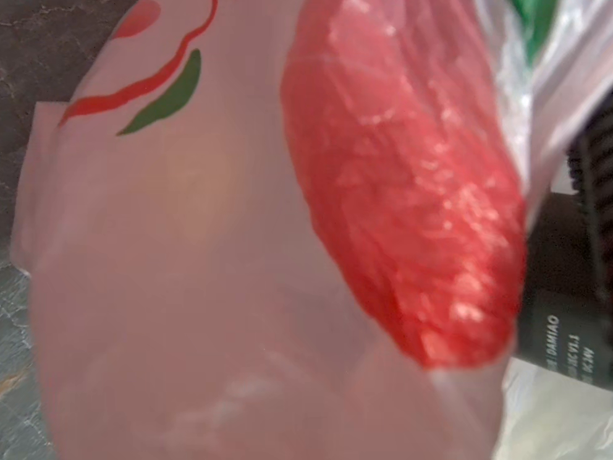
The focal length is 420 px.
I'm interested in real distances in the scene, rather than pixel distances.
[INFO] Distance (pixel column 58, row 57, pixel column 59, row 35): 11 millimetres
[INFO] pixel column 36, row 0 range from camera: 229 millimetres
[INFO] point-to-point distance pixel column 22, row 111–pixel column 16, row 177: 32 millimetres
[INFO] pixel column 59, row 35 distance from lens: 232 millimetres
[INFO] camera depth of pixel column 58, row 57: 232 millimetres
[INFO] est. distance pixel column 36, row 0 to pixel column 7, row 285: 137 millimetres
